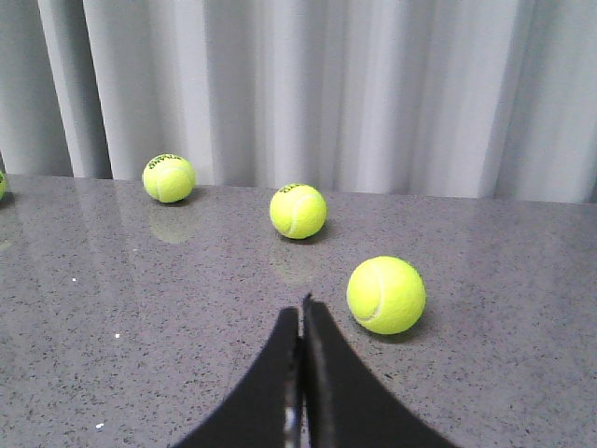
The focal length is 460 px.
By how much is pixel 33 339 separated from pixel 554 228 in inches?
23.51

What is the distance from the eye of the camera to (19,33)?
655 millimetres

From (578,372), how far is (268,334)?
0.252 m

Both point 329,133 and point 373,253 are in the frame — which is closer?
point 373,253

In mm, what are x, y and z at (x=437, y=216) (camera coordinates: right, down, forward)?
(192, 4, 621)

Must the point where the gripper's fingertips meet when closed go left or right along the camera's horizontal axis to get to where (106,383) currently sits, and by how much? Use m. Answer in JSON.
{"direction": "left", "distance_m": 0.146}

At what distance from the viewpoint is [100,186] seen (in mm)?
693

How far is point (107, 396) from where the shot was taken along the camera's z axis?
34.1 centimetres

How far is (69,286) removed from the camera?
0.463 meters

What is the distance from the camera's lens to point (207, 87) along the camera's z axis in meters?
0.633

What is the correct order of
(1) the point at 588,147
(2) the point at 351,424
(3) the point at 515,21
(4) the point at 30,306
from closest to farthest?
(2) the point at 351,424, (4) the point at 30,306, (3) the point at 515,21, (1) the point at 588,147

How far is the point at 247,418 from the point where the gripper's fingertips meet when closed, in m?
0.049

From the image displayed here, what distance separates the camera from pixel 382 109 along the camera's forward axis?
25.18 inches

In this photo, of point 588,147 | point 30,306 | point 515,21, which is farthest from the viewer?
point 588,147

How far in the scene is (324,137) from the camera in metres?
0.688

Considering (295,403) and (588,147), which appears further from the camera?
(588,147)

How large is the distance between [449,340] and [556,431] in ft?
0.335

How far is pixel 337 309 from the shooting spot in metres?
0.434

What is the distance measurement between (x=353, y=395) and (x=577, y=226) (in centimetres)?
63.4

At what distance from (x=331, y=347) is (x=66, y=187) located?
2.274 ft

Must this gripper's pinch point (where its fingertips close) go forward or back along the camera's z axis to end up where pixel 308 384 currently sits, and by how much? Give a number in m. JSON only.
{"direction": "back", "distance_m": 0.025}

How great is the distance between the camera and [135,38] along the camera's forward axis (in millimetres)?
645

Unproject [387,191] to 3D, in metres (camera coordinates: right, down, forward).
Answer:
(0.139, -0.032, 0.694)

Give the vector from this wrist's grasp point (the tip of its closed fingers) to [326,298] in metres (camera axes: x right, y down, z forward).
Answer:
(0.027, 0.051, 0.334)

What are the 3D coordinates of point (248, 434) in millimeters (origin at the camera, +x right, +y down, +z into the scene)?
(-7, 31, 64)

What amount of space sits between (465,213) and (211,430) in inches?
24.18
